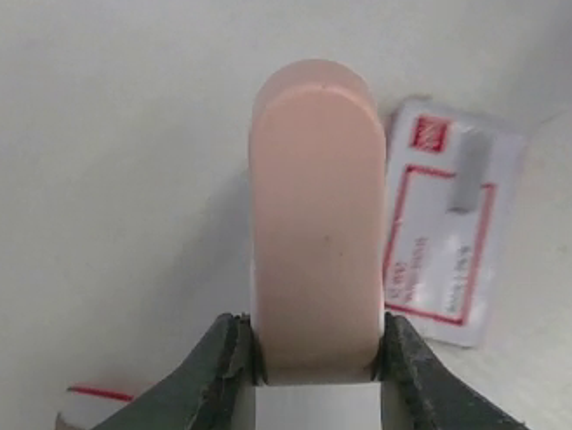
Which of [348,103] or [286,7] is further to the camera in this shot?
[286,7]

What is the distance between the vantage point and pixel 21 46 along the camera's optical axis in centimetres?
21.5

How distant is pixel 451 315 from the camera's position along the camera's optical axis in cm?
19.1

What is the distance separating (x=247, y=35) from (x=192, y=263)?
7.3 cm

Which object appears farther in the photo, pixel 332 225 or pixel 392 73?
pixel 392 73

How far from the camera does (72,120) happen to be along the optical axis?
8.33 inches

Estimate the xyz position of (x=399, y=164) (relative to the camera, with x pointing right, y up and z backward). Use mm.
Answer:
(33, 15, -200)

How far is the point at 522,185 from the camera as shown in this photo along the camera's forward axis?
0.212 meters

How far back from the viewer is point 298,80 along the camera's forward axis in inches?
4.24

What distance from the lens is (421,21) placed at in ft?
0.719

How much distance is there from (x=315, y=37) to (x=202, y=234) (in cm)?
7.1

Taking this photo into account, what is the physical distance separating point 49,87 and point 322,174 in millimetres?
133

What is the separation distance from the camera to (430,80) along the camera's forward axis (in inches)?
8.51

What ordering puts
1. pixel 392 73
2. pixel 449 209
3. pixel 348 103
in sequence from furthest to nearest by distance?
1. pixel 392 73
2. pixel 449 209
3. pixel 348 103

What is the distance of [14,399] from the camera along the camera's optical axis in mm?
199

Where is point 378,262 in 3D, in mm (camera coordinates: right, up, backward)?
(16, -8, -116)

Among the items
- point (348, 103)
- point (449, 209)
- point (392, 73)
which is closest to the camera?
point (348, 103)

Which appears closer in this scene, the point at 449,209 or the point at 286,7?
the point at 449,209

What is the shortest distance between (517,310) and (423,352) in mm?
101

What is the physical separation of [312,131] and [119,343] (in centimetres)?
12.0

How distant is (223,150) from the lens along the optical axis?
0.693 ft

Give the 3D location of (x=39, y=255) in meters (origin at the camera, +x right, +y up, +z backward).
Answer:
(-0.073, -0.012, -0.205)

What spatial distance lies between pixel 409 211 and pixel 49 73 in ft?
0.383
